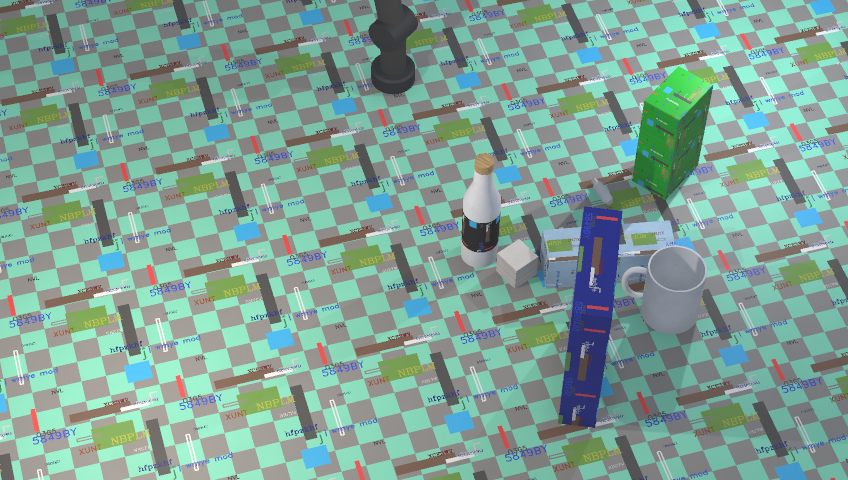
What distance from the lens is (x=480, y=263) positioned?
3112 mm

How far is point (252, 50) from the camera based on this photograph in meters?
3.417

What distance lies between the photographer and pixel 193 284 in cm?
309.1

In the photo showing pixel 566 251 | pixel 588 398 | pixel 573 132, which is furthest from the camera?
pixel 573 132

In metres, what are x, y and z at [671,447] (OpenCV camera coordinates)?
(0.375, 0.314, 2.913)

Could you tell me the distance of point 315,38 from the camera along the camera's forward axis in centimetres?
343.7

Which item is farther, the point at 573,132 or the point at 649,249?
the point at 573,132

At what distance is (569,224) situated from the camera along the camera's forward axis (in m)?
3.180

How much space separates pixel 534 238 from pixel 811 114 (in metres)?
0.566

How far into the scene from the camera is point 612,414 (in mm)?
2948

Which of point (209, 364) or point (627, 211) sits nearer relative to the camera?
point (209, 364)

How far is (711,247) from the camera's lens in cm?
315.4

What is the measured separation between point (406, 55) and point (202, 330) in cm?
65.4

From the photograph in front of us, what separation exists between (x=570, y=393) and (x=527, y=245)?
36.1 cm

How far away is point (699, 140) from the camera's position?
319.9 centimetres

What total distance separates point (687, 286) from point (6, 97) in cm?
121.8

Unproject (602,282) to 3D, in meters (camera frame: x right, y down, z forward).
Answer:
(0.255, 0.061, 2.746)
